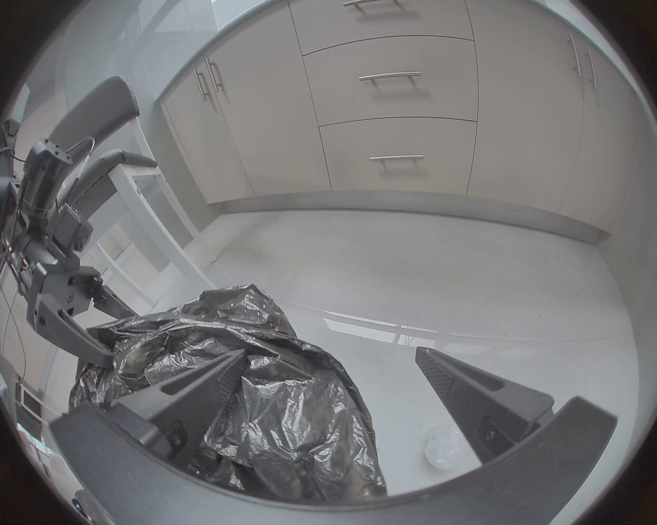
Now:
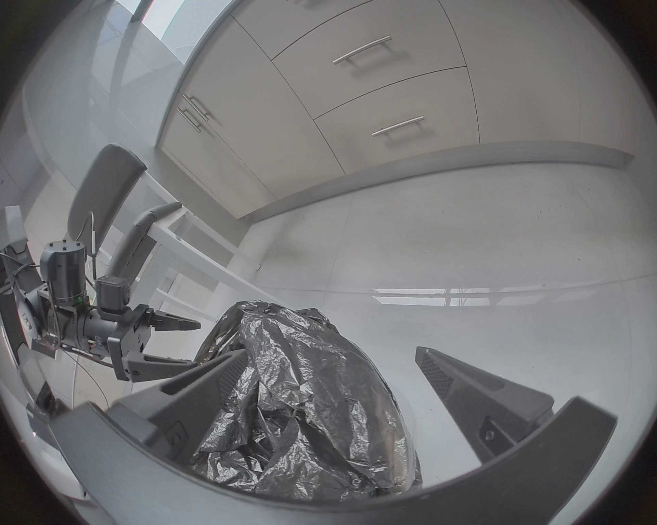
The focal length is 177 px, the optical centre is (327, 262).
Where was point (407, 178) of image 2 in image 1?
[388, 211]
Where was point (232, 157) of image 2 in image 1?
[226, 138]
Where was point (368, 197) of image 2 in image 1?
[346, 219]
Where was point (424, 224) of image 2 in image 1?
[396, 256]
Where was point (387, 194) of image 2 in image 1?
[366, 221]
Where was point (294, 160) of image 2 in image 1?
[286, 160]
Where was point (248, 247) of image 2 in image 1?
[211, 236]
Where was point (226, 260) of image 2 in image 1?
[184, 243]
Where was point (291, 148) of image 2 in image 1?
[287, 147]
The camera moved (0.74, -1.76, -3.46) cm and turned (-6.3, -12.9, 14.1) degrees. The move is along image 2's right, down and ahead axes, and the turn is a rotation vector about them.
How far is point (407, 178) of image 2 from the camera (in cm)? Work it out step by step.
Same point in image 1: (388, 211)
Lens distortion: too large to triangulate
Estimated depth ≈ 60.3 cm
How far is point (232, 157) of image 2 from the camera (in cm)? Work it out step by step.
Same point in image 1: (226, 138)
Lens distortion: too large to triangulate
Estimated depth ≈ 64.7 cm
